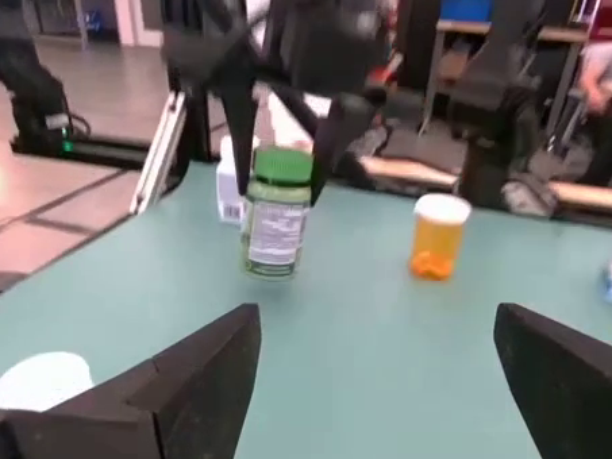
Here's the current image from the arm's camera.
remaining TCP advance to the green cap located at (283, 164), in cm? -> about 20 cm
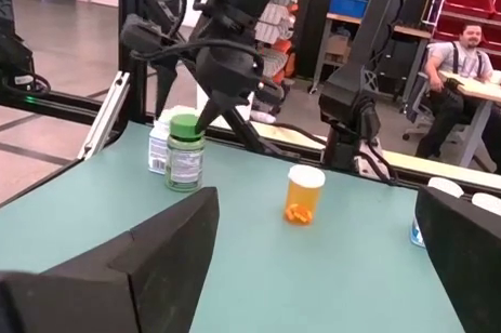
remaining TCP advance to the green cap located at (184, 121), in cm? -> about 32 cm
